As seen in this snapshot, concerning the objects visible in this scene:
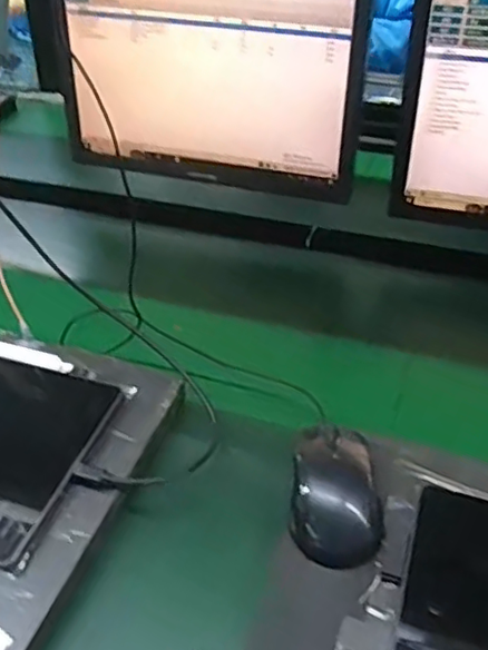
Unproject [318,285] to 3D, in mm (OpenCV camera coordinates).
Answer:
(98, -53, 899)

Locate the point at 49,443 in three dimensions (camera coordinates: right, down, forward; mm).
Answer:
(-183, 111, 645)

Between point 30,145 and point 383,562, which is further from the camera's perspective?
point 30,145

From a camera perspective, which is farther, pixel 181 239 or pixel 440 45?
pixel 181 239

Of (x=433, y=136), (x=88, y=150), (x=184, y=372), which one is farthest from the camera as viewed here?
(x=88, y=150)

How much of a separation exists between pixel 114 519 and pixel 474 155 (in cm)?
50.6

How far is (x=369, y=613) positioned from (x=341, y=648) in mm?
29

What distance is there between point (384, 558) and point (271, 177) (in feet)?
1.597

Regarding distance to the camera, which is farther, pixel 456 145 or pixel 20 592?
pixel 456 145

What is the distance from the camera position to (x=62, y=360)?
596 millimetres

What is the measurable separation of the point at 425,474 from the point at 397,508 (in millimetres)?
44

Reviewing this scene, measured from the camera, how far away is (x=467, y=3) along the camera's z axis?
61.7 centimetres

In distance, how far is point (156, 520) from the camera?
1.715 ft

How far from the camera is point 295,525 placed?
479 mm

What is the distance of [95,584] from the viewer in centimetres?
48.7

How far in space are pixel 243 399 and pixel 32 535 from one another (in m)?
0.206

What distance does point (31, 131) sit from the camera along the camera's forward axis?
1.136 m

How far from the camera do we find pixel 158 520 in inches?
20.57

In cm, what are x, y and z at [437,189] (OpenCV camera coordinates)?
(21.1, -14.8, 74.0)

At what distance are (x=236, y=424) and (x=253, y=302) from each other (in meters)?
0.367

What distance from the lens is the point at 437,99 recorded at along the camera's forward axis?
677 mm

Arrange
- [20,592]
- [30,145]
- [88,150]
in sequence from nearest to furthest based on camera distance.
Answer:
1. [20,592]
2. [88,150]
3. [30,145]

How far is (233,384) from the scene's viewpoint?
1.978 ft
